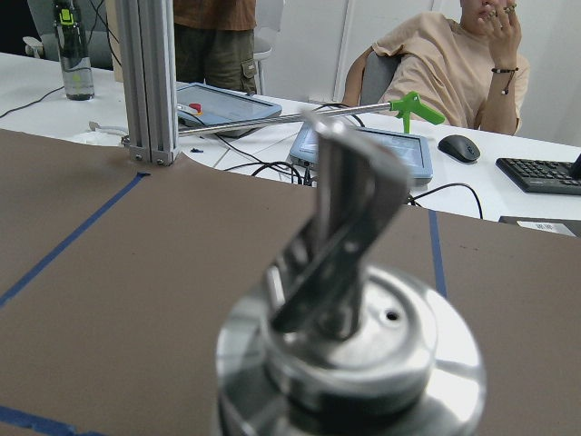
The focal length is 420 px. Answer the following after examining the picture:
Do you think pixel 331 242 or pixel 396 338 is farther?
pixel 396 338

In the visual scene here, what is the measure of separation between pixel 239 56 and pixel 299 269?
61.64 inches

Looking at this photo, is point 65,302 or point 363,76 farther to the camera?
point 363,76

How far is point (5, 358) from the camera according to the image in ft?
1.070

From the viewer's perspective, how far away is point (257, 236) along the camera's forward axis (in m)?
0.493

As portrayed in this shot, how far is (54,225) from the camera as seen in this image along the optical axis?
0.472 metres

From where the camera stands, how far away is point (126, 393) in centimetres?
31.3

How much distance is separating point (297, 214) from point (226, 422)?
0.378 meters

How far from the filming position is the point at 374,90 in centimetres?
161.7

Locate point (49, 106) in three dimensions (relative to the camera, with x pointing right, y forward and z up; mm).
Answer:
(-595, 1029, 270)

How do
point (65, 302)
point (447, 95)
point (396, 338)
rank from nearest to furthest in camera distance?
1. point (396, 338)
2. point (65, 302)
3. point (447, 95)

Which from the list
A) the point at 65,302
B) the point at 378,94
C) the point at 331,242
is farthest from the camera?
the point at 378,94

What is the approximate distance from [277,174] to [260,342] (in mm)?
645

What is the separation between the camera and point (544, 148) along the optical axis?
1119 mm

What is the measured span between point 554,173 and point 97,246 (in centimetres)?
94.4

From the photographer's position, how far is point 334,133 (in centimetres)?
13.3

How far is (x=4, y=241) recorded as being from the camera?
0.441 metres

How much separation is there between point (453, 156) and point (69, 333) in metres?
0.906

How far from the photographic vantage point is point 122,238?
466mm

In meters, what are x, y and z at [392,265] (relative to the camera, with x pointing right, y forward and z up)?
(0.114, 0.473, -0.055)

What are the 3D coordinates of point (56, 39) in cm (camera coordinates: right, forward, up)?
(-57.0, 101.4, 43.0)

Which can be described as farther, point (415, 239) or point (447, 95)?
point (447, 95)

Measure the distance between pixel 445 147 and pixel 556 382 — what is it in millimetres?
749
